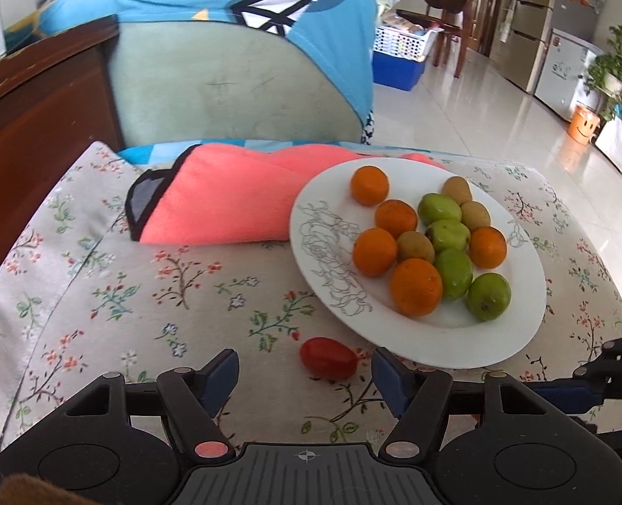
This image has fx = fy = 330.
**distance camera the white plate near (522,324)**
184 mm.

**Can you measure the white plate near (522,324) to the pink folded towel near (220,202)?**
roughly 233 mm

**Tell me the distance from the viewpoint to the pink folded towel near (220,202).**
Somewhere near 235 mm.

**What is the depth value of pixel (574,189)?**
1102 mm from the camera.

**Which object lies further away from the lens, pixel (419,73) or pixel (186,318)?**
Pixel (419,73) is further away.

**Find the depth of pixel (132,274).**
Looks like 213 mm.

**Looking at this photo, what's the depth of pixel (142,106)?**
Somewhere near 344 mm.

**Report the depth value at pixel (182,130).**
The depth is 371 mm.

